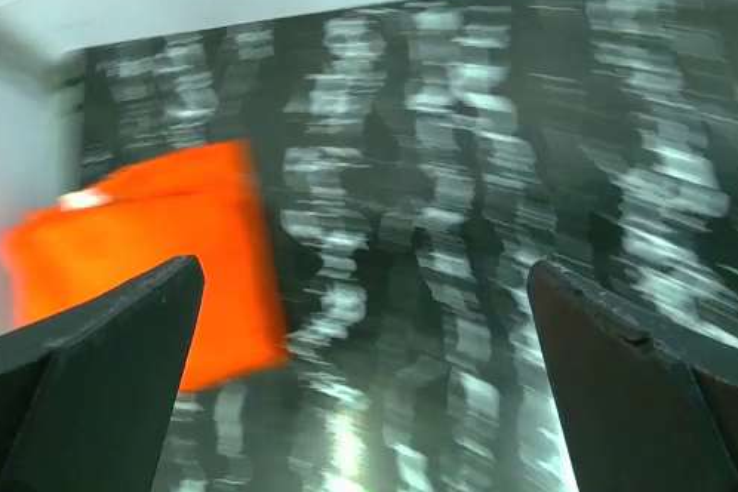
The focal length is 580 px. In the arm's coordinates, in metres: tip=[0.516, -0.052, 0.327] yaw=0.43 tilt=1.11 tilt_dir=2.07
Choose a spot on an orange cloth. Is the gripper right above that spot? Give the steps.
Orange cloth: at (188, 202)
Spot straight below the gripper: (415, 321)
Error right in the image ≈ -0.182 m
Error up in the image ≈ 0.092 m
Image right, in the arm's axes = (cos(yaw), sin(yaw)) = (cos(0.43), sin(0.43)) = (0.909, 0.417)
Image up, in the arm's axes = (-sin(yaw), cos(yaw)) = (-0.417, 0.909)
Move = error right × image right + error up × image up = -0.182 × (0.909, 0.417) + 0.092 × (-0.417, 0.909) = (-0.204, 0.008) m
Goal = tip + move = (0.516, -0.052) + (-0.204, 0.008) = (0.312, -0.044) m
Length of the move = √((-0.204)² + 0.008²) = 0.204 m
Lined up (within 0.02 m)? 0.204 ≥ 0.02, so no
